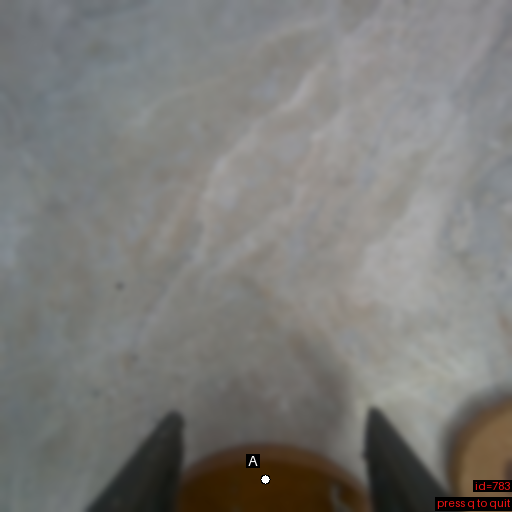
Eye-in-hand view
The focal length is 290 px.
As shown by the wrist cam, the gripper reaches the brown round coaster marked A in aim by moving down.
